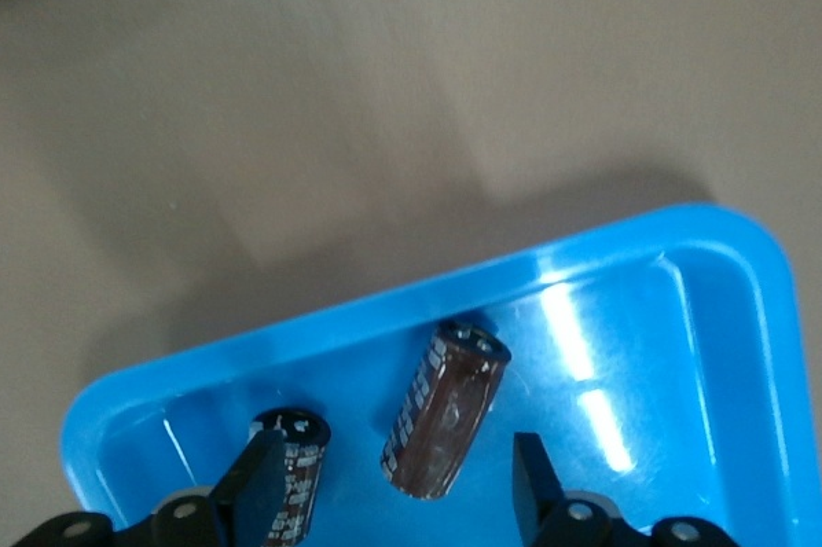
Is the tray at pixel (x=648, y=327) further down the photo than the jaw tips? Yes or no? no
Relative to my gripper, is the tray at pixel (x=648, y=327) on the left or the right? right
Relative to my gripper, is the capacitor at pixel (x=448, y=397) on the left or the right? right
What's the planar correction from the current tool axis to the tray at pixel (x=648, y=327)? right 9.5 centimeters and up 3.7 centimeters
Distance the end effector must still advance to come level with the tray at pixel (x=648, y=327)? about 4.7 centimeters
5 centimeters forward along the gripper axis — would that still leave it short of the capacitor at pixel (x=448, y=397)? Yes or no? no
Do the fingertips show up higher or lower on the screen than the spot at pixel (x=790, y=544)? higher
